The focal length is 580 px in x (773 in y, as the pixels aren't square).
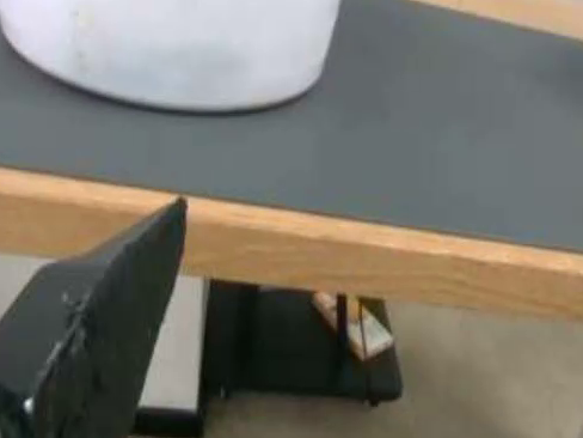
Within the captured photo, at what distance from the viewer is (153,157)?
0.298 m

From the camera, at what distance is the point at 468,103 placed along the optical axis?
0.416 m

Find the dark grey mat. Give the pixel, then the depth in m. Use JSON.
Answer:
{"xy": [456, 126], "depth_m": 0.384}

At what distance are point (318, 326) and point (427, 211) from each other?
1138mm

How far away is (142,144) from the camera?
30.5cm

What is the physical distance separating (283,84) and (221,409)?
100.5 cm

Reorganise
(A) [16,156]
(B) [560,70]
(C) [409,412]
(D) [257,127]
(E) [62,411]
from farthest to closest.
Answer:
(C) [409,412]
(B) [560,70]
(D) [257,127]
(A) [16,156]
(E) [62,411]

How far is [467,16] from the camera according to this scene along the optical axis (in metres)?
0.615

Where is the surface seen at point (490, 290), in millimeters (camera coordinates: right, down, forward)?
(105, 28, 294)

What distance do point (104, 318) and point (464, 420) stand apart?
136.3 centimetres

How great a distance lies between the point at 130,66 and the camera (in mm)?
316

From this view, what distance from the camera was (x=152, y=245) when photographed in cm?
11.7

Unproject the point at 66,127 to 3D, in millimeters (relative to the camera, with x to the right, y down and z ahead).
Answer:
(-111, -34, 306)

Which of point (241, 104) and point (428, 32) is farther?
point (428, 32)

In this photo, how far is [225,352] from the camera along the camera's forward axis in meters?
1.303

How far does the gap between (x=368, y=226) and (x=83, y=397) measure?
0.209 metres

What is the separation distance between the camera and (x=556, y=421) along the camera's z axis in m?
1.381

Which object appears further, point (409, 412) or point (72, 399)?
point (409, 412)
